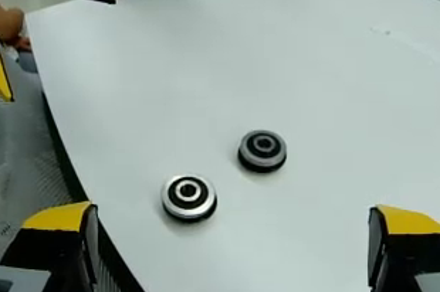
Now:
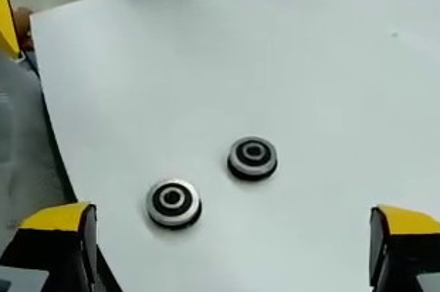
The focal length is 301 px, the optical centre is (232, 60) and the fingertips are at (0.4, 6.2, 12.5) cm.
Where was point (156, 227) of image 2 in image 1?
[172, 220]
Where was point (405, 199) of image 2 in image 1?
[402, 199]
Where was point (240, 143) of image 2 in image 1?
[250, 136]
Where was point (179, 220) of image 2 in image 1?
[196, 213]
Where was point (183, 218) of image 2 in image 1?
[199, 211]
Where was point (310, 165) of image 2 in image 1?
[315, 158]
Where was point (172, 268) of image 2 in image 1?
[189, 262]
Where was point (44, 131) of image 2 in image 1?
[46, 130]
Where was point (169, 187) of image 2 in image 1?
[184, 181]
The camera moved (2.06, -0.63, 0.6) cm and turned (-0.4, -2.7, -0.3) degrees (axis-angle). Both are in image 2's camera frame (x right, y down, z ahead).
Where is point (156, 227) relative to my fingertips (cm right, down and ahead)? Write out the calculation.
In image 1: (172, 220)
Lens distortion: too large to triangulate
Estimated depth ≈ 20.2 cm
Right of the camera ≈ -5.9 cm
Down from the camera ≈ 13.0 cm
From the fingertips = (right, down, depth) − fingertips = (-5.9, 13.0, 20.2) − (0.4, 6.2, 12.5) = (-6.3, 6.8, 7.7) cm
Would closing now pinch that exact spot? no
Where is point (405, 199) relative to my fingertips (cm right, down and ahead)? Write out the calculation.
In image 1: (402, 199)
Lens distortion: too large to triangulate
Estimated depth ≈ 22.8 cm
Right of the camera ≈ 16.3 cm
Down from the camera ≈ 13.1 cm
From the fingertips = (right, down, depth) − fingertips = (16.3, 13.1, 22.8) − (0.4, 6.2, 12.5) = (15.9, 6.9, 10.3) cm
Would closing now pinch that exact spot? no
